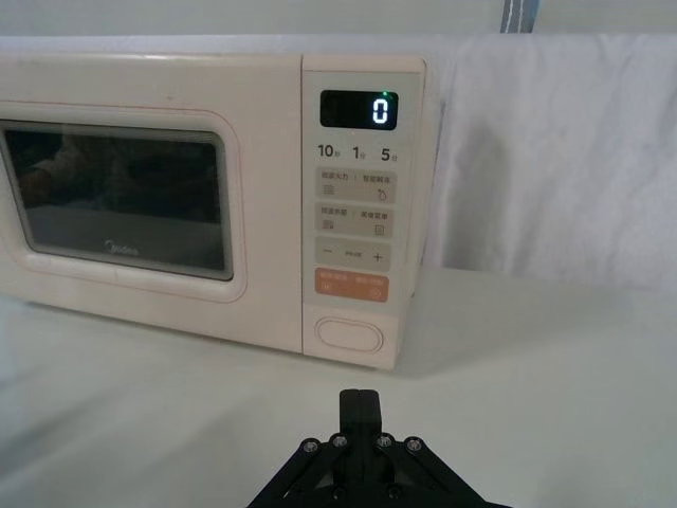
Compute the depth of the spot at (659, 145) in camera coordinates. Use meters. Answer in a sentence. The spot at (659, 145) is at a depth of 0.536 meters.
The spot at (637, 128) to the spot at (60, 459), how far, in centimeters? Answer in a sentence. Measured in 3D, the distance from the spot at (637, 128) to the spot at (60, 459) is 70.0 centimeters.
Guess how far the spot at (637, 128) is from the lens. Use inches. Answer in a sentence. Along the camera's viewing axis, the spot at (637, 128) is 21.1 inches out.
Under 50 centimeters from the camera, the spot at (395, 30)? No.
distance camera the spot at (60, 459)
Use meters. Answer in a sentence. The spot at (60, 459) has a depth from the camera of 0.277 meters.
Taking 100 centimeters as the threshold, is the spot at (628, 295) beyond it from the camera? No.
